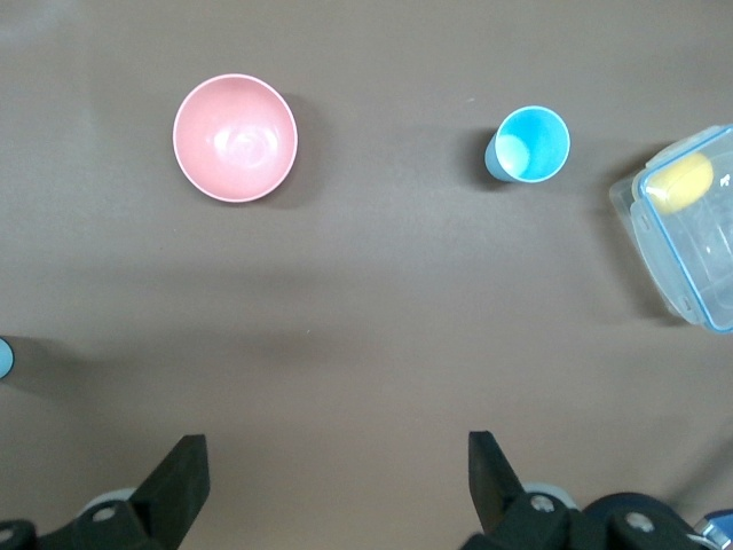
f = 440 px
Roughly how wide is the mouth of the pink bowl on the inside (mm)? 124
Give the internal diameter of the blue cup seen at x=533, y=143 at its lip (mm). 68
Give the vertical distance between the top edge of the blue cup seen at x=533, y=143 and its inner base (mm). 72
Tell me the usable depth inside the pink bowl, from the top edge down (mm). 39
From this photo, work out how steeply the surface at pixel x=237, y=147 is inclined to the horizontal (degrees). 7
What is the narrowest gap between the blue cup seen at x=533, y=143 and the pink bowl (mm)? 208
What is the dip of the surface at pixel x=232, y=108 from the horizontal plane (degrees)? 35
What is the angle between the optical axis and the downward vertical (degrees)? 5
